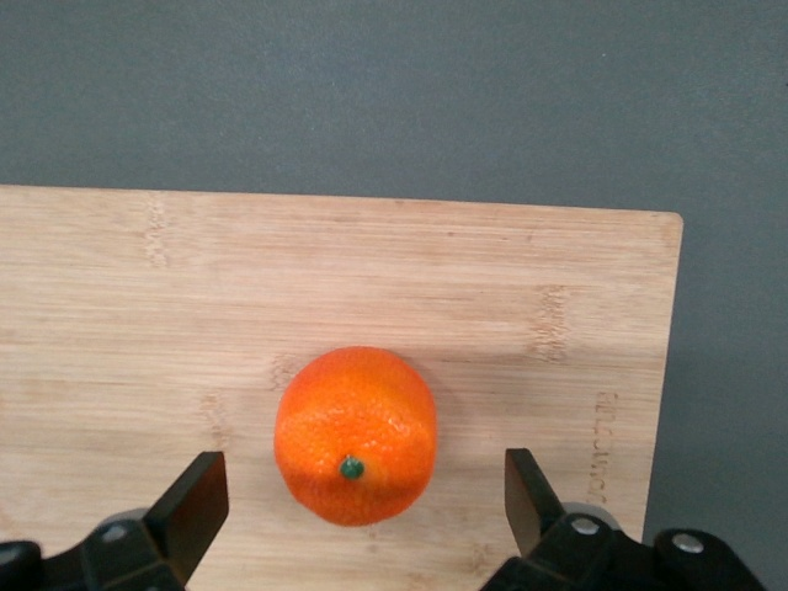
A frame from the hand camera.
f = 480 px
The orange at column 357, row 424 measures 62 mm across.
